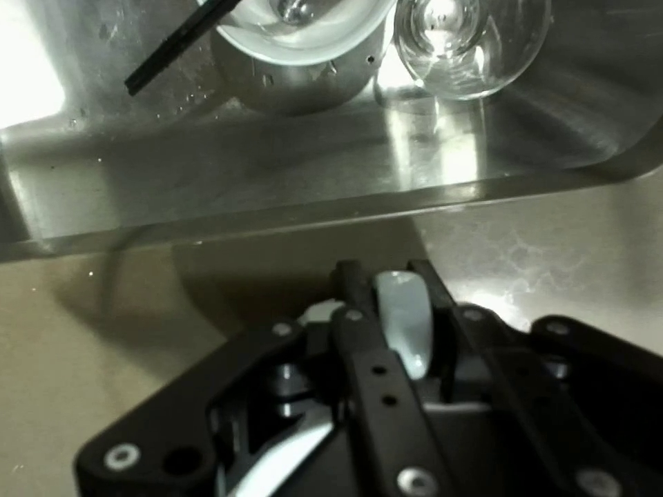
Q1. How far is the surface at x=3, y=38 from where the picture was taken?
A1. ~33 centimetres

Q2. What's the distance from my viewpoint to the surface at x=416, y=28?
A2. ~32 centimetres

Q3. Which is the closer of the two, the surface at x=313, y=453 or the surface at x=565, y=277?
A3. the surface at x=313, y=453

